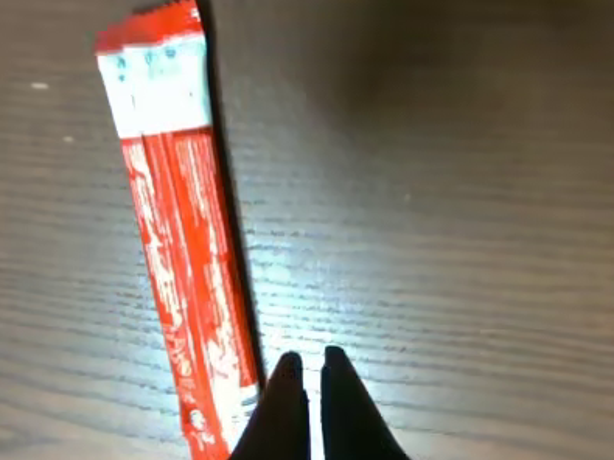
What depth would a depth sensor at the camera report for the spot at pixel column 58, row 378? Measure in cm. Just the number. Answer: 18.1
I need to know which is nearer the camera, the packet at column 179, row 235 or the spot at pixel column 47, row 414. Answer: packet at column 179, row 235
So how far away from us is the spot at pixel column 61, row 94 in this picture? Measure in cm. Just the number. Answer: 15.3
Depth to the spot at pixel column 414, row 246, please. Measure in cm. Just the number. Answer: 15.8
